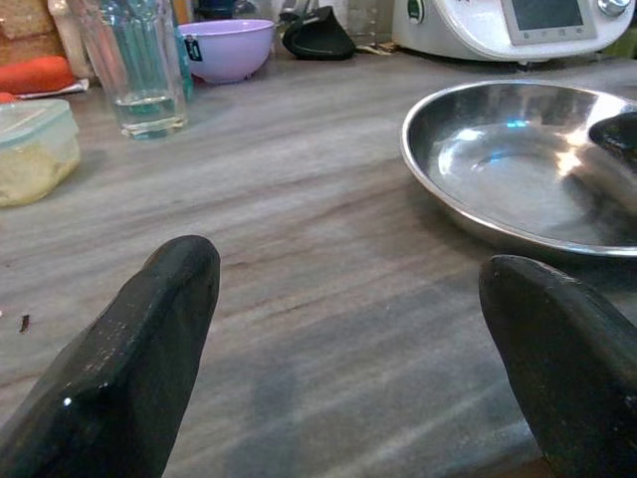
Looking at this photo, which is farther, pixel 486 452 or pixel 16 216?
pixel 16 216

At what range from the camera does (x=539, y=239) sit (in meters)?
0.154

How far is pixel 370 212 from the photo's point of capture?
22.0 cm

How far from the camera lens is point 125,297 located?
0.227 feet

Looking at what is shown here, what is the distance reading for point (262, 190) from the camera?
25.0 cm

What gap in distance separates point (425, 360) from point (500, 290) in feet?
0.185

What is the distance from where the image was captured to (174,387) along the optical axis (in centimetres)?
7.4

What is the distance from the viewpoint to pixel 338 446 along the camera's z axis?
0.117m

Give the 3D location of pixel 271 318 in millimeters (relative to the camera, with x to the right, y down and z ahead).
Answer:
(-20, 31, 160)

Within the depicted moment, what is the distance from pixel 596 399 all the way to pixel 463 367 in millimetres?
77

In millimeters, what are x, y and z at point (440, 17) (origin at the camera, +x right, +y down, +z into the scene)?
(141, -265, 482)

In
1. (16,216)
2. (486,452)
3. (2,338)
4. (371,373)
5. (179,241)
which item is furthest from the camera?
(16,216)

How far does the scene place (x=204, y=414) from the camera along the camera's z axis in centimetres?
12.7

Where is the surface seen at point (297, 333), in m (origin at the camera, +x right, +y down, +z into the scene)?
(-0.010, 0.036, 0.153)

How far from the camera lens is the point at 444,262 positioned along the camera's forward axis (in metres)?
0.182

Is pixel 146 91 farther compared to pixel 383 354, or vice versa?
pixel 146 91

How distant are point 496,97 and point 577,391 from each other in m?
0.231

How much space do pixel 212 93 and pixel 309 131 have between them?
17.8cm

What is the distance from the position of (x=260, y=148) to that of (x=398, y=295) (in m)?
0.184

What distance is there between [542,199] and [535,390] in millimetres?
169

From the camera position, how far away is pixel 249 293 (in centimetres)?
17.2

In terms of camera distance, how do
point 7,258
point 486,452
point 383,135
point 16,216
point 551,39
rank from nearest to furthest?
point 486,452 → point 7,258 → point 16,216 → point 383,135 → point 551,39

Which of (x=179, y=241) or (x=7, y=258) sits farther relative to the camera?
(x=7, y=258)
